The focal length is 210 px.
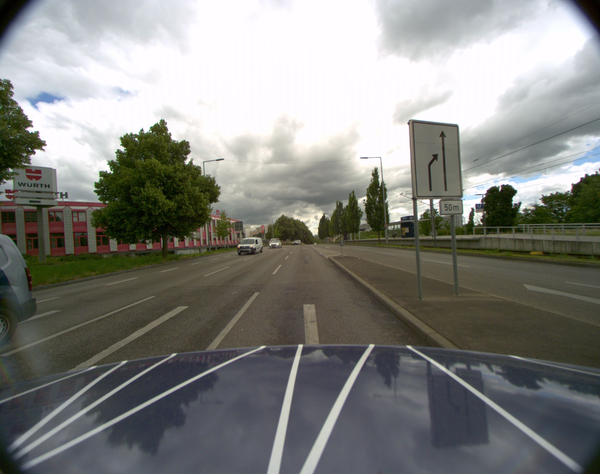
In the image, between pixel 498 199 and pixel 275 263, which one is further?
pixel 498 199

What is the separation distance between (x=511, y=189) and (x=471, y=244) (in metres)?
33.6

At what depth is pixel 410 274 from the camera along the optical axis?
25.1 feet

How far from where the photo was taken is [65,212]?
27.8 m

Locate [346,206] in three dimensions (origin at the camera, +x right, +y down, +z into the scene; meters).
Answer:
(9.63, -7.06, 45.06)

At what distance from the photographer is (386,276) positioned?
725 cm

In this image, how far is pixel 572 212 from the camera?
1149 inches

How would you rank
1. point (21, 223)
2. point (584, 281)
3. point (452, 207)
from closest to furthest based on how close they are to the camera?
point (452, 207) < point (584, 281) < point (21, 223)

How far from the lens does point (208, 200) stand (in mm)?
21341

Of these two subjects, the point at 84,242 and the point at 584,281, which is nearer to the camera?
the point at 584,281

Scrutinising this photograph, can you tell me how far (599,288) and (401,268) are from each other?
530 cm

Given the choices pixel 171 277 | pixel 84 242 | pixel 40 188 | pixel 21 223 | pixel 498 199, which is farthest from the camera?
pixel 498 199

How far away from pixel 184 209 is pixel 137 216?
321cm

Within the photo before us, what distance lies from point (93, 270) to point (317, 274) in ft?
39.6

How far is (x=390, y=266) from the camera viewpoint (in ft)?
34.8

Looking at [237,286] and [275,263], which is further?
[275,263]

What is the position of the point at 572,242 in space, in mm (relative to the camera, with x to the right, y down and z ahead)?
(17036, 223, 13244)

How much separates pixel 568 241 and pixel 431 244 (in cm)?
1297

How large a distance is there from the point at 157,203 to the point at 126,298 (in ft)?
34.3

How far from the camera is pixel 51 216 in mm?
27317

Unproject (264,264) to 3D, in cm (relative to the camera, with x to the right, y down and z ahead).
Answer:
(-232, 158, 1337)

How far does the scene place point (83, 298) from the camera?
6.57m

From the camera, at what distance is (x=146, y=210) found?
48.6 feet
